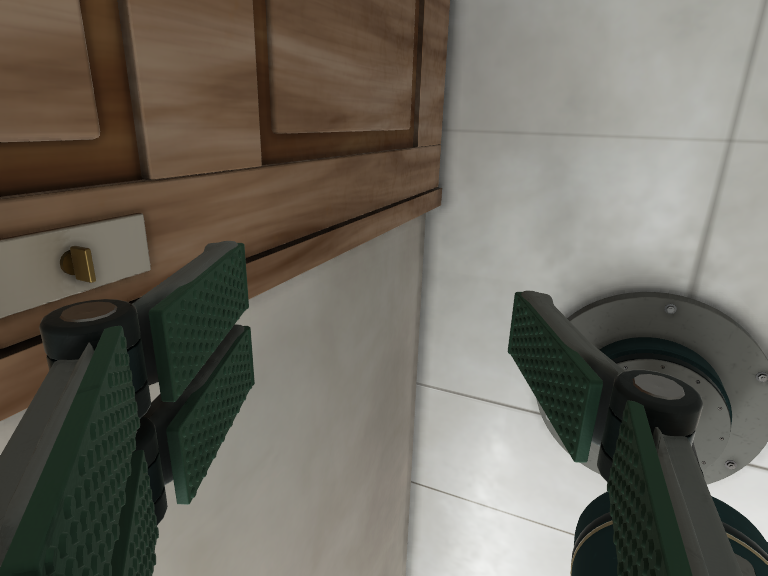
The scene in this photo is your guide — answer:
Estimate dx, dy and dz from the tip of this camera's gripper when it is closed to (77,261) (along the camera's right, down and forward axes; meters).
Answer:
(-0.257, -0.041, 0.233)

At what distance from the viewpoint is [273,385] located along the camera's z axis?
0.812 meters

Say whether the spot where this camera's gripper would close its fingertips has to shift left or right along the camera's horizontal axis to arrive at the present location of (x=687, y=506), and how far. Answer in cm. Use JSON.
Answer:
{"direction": "right", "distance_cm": 5.9}

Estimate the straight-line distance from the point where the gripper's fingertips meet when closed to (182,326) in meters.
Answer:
0.070

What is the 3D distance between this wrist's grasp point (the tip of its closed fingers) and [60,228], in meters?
0.360

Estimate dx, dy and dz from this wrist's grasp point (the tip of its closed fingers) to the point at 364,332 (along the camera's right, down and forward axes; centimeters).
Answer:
(-4.5, 8.6, 95.8)

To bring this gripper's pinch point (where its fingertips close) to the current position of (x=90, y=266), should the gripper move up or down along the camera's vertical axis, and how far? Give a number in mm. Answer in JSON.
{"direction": "up", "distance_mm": 37}

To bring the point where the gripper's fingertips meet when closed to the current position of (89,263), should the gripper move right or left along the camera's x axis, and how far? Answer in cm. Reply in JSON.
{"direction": "left", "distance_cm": 24.6}

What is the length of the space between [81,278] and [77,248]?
0.026 meters

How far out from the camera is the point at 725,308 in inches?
46.23

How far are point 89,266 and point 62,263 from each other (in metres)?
0.022

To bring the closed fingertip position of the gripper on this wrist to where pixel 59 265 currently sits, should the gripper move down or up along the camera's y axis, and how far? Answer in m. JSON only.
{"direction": "up", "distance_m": 0.037}

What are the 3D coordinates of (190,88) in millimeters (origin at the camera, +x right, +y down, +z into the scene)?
(-204, -210, 509)

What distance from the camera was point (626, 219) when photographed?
120.4 cm

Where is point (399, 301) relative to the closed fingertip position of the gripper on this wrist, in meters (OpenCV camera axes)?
(0.043, 0.018, 1.147)

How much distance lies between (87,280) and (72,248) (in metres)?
0.029

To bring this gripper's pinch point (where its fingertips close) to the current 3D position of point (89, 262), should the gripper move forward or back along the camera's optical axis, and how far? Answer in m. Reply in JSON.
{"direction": "forward", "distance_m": 0.230}

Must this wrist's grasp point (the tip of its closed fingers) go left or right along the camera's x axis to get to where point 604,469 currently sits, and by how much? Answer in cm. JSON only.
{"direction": "right", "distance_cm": 5.9}

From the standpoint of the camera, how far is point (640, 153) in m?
1.150

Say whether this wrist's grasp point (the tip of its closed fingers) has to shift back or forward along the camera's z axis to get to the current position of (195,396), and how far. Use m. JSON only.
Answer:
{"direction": "back", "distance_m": 0.031}
